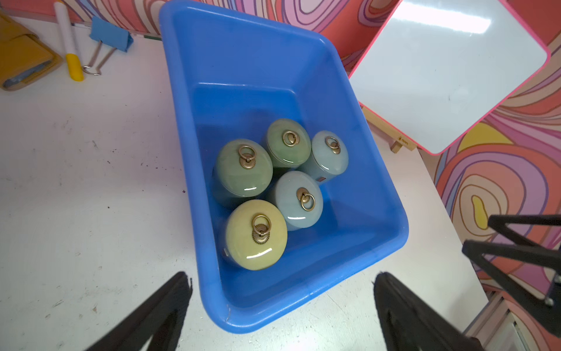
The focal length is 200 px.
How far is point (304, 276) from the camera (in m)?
0.228
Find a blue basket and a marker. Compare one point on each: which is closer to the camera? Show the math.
Blue basket: at (256, 71), depth ~ 39.9 cm
Marker: at (74, 66), depth ~ 29.0 cm
Depths: 29.0 < 39.9
Closer: marker
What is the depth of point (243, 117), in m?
0.397
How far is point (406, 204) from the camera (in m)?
0.514
